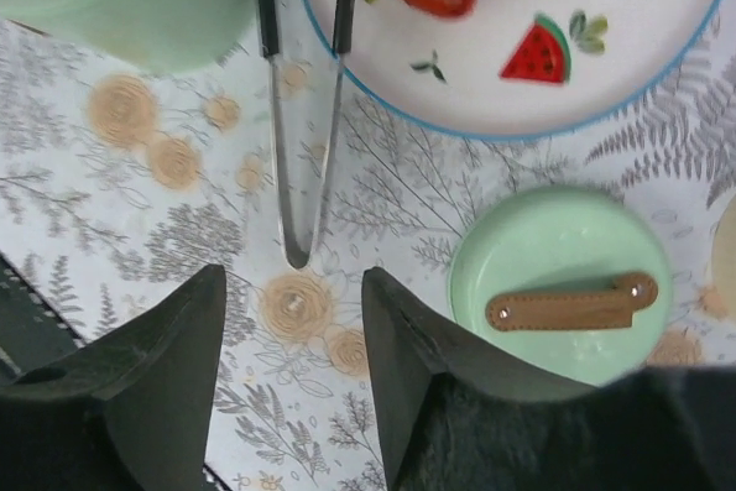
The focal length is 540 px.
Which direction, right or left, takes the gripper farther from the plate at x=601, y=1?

Left

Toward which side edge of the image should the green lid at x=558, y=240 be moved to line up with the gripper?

Left

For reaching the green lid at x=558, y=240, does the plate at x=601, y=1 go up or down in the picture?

Down

